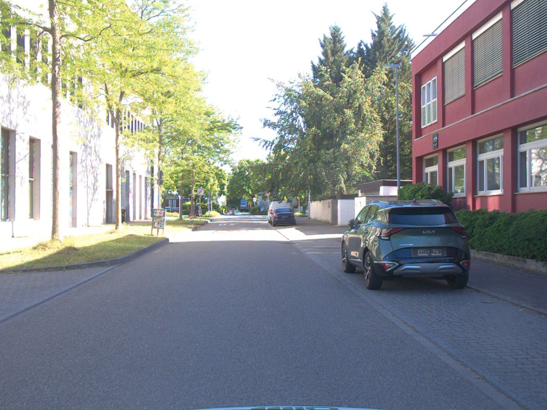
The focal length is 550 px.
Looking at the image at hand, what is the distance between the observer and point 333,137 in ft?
149

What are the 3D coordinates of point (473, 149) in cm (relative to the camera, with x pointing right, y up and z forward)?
(727, 194, 2021)

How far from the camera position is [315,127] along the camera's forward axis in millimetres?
40025

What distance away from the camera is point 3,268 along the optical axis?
42.0ft

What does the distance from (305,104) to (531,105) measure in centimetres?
2456

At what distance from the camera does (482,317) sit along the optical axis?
7738 millimetres

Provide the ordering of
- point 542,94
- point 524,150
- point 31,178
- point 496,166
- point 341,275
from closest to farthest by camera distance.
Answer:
point 341,275 < point 542,94 < point 524,150 < point 496,166 < point 31,178

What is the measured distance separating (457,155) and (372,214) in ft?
54.8

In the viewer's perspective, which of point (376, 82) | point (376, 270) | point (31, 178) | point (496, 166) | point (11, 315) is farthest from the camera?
point (376, 82)

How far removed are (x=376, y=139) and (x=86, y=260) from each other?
26.1 metres

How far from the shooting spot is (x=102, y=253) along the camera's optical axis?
636 inches

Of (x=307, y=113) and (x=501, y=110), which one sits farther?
(x=307, y=113)

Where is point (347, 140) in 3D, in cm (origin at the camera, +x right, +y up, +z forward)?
(520, 430, 3860)

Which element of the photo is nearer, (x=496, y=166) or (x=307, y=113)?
(x=496, y=166)

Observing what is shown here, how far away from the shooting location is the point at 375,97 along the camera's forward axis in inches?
1572

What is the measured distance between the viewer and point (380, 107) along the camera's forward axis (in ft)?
132

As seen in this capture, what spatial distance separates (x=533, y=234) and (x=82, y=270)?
10548 mm

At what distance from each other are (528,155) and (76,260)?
13.4 metres

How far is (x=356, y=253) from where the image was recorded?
11.9 metres

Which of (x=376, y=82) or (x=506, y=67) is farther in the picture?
(x=376, y=82)

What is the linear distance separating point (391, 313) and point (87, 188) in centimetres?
3019

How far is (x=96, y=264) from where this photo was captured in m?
14.1

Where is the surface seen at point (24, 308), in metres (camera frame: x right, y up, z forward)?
(-3.85, -1.51, 8.47)
